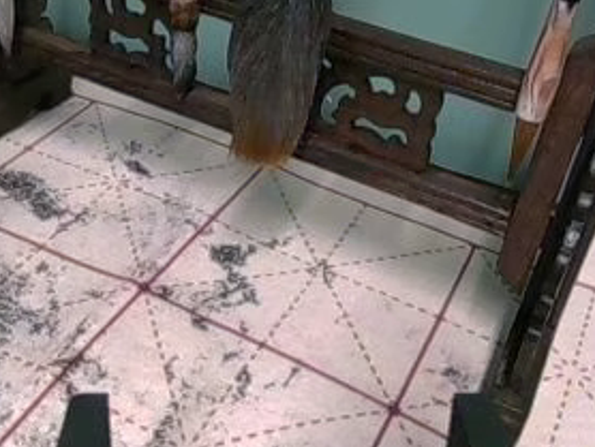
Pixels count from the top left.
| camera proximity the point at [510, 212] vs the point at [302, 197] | the point at [510, 212] |
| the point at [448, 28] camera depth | 36.5 centimetres |
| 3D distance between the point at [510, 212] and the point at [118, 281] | 14.1 centimetres |
